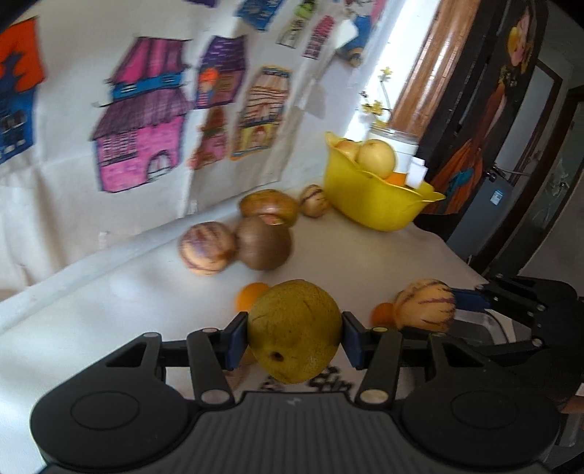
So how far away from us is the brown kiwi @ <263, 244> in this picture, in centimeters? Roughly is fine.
Close to 25 centimeters.
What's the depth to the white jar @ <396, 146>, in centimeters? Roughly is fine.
Estimated at 35 centimeters.
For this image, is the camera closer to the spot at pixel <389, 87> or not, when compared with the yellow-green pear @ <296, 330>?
nope
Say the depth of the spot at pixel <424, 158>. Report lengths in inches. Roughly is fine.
Its depth is about 27 inches.
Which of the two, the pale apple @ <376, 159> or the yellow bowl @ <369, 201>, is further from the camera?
The yellow bowl is further.
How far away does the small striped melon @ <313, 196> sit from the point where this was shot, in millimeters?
It's roughly 374 millimeters from the lens.
